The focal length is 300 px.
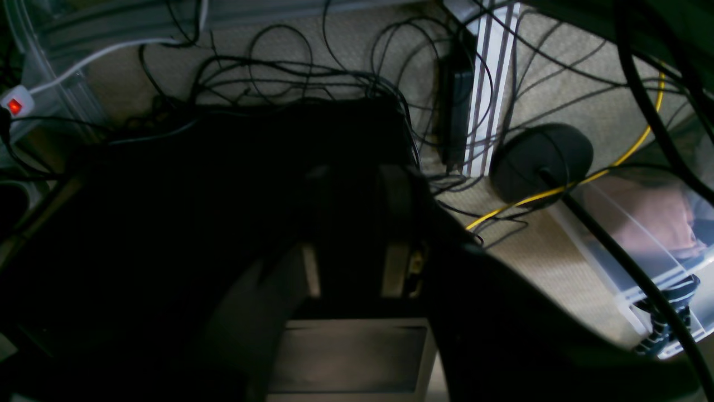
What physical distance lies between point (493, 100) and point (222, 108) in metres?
0.543

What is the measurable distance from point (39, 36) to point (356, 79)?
0.526m

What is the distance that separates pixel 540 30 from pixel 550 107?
6.34 inches

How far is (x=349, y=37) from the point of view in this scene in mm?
545

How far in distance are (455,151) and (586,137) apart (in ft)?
1.000

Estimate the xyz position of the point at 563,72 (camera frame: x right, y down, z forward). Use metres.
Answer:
(0.397, -0.261, 0.597)

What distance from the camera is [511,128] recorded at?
65.9 cm

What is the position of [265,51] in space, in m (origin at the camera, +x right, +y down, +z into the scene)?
(-0.180, -0.284, 0.560)

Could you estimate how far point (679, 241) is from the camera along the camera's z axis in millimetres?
630

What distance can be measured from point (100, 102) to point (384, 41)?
1.946 feet

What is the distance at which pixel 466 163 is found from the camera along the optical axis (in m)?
0.675

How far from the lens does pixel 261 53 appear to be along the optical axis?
563 mm

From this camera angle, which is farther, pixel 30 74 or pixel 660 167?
pixel 660 167

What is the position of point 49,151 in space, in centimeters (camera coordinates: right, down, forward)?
(-60.6, -10.2, 57.5)

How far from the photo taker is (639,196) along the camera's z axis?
0.712m

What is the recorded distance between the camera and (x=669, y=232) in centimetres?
64.6

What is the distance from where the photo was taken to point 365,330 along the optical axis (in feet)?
0.849

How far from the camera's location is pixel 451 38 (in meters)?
0.537

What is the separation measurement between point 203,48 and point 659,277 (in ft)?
3.253
